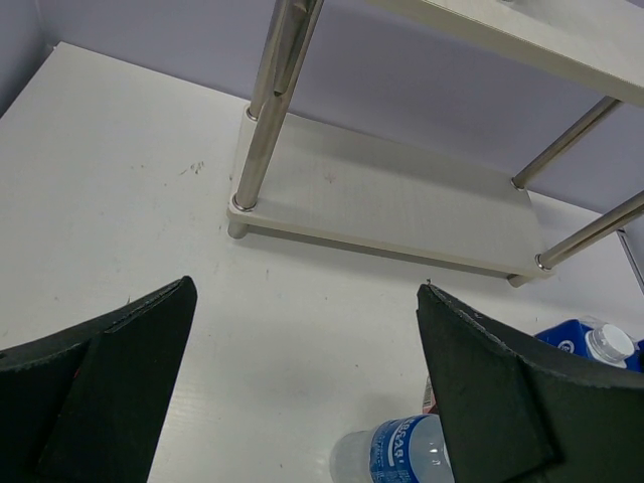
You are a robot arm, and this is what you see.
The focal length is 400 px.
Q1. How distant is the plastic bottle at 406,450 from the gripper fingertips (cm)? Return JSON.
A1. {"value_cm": 22.2}

